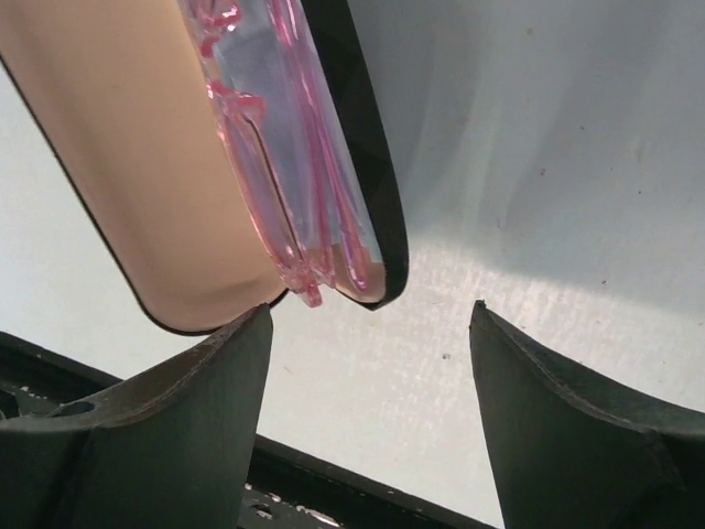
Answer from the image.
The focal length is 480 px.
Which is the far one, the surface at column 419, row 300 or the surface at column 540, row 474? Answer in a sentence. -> The farther one is the surface at column 419, row 300.
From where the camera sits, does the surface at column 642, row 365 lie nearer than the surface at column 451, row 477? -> yes
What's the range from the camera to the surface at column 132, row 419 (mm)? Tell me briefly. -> 69 millimeters, roughly.
